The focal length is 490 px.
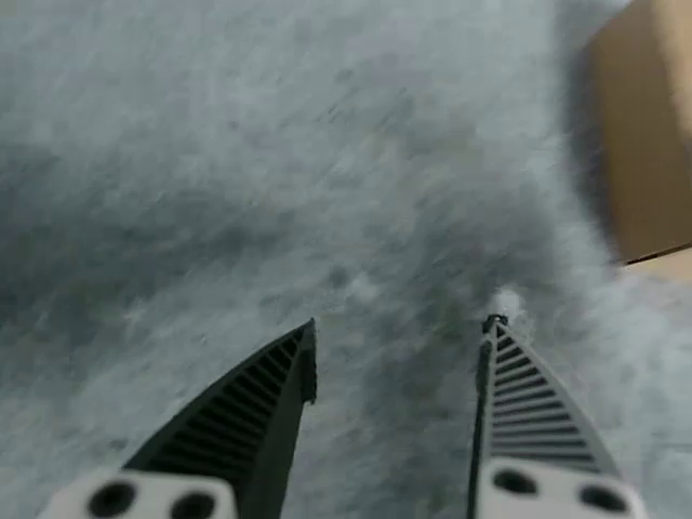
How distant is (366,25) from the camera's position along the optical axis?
239 mm

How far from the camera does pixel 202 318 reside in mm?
173

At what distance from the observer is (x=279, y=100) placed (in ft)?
0.683

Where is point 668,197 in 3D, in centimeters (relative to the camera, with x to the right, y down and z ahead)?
(15.4, -3.0, 23.5)

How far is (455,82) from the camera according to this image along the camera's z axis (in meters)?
0.248

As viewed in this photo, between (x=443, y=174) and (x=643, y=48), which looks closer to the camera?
(x=443, y=174)

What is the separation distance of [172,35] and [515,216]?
0.172 meters

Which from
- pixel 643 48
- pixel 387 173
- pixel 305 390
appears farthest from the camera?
pixel 643 48

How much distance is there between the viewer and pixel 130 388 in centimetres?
15.9

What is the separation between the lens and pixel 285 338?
0.397 ft

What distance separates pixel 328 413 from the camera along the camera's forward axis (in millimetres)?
178

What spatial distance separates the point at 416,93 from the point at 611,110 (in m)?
0.128

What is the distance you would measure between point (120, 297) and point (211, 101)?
8.6 centimetres

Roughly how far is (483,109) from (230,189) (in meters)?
0.138

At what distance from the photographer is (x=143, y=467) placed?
3.05 inches

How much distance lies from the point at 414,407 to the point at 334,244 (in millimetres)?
71

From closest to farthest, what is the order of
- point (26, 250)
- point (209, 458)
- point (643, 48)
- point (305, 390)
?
point (209, 458), point (305, 390), point (26, 250), point (643, 48)

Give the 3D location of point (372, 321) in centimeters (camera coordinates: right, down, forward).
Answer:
(1.0, 2.5, 19.4)

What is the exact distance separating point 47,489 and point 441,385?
13.9 centimetres

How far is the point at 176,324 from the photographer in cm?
16.9

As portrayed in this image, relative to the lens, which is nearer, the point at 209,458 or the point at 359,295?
the point at 209,458

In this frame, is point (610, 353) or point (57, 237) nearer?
point (57, 237)

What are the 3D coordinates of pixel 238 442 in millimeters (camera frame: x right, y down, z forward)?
(-20, 33, 88)
